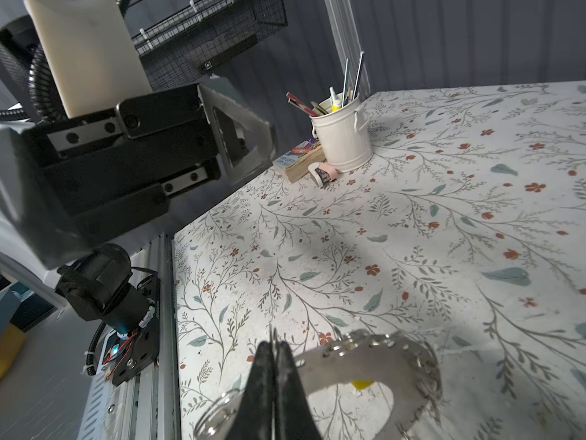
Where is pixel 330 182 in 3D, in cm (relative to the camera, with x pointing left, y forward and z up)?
(-7.2, 49.8, 7.1)

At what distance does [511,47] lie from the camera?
0.467 metres

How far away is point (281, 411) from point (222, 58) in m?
0.562

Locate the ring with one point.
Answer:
[363,385]

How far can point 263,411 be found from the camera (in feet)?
0.211

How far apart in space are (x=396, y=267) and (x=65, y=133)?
1.033 feet

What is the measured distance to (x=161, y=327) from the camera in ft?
1.261

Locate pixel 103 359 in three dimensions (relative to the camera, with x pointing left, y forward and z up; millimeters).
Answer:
(314, 387, -215)

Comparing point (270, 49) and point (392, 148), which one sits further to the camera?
point (270, 49)

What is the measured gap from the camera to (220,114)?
0.505 feet

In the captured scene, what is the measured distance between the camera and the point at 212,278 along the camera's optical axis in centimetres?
43.0

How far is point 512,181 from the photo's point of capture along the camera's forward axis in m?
0.321

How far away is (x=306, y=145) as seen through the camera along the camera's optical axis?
0.630 meters

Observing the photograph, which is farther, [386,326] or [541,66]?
[541,66]

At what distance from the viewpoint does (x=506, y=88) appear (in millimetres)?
469

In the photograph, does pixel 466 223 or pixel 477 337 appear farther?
pixel 466 223

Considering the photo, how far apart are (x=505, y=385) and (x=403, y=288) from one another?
10.0cm

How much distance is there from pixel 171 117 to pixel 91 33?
5.2cm
